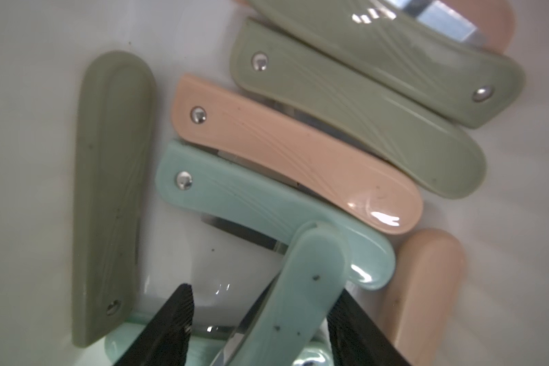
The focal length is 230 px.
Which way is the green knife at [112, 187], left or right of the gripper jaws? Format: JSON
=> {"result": "left"}
